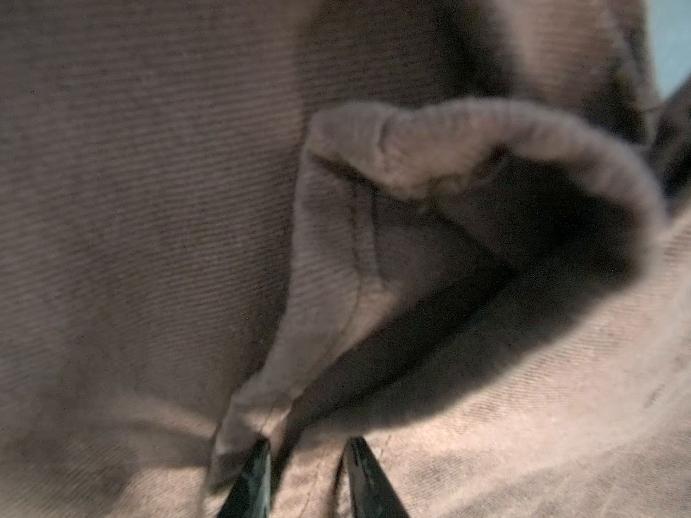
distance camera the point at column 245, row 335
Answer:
7 centimetres, roughly.
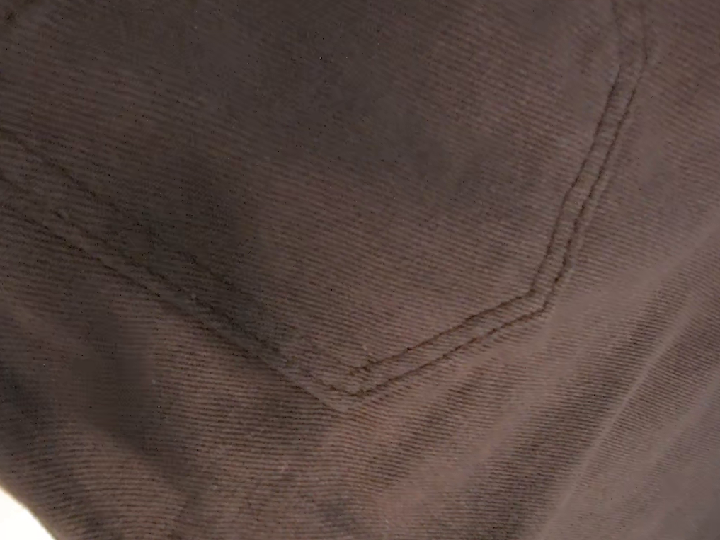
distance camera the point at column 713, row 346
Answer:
19 centimetres, roughly.
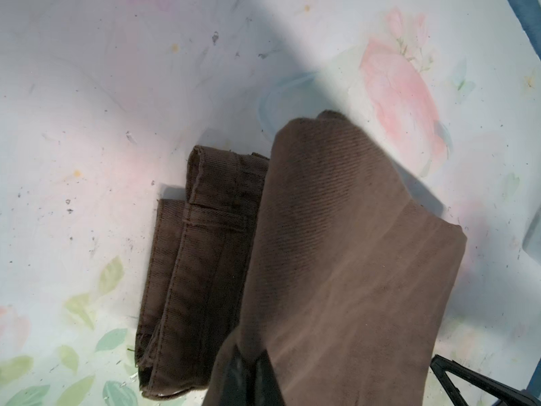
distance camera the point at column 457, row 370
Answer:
27 centimetres, roughly.
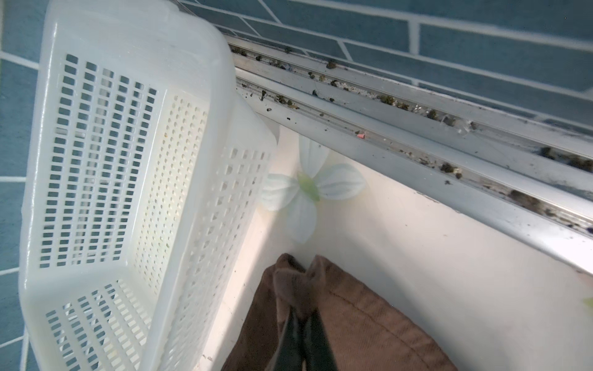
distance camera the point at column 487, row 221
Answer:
14 centimetres, roughly.
